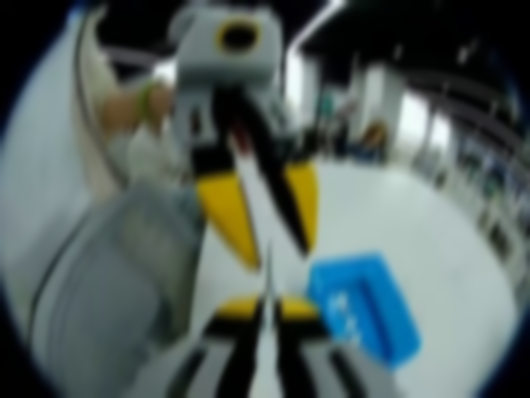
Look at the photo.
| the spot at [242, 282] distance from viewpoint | 240 mm |
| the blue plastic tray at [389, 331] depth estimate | 152 mm |
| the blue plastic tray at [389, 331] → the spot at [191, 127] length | 309 mm |
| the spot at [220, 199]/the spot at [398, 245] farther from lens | The spot at [398, 245] |
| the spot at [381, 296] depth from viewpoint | 191 mm |
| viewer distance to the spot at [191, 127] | 87 mm |
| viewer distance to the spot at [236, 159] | 653 mm |
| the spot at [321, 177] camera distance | 561 mm |
